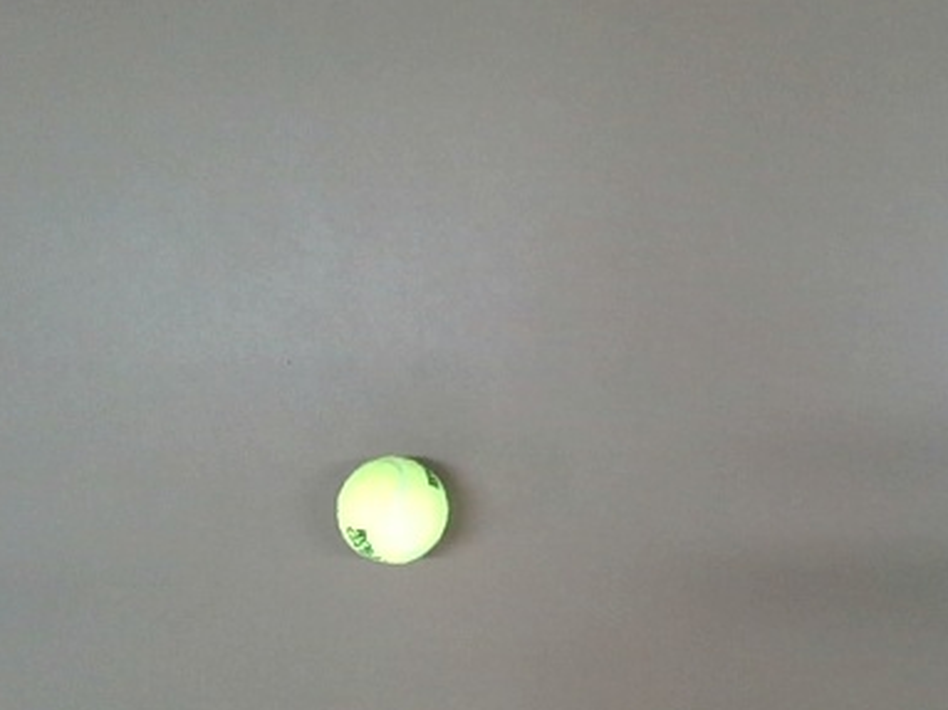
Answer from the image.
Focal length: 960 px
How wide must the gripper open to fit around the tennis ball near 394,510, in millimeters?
67
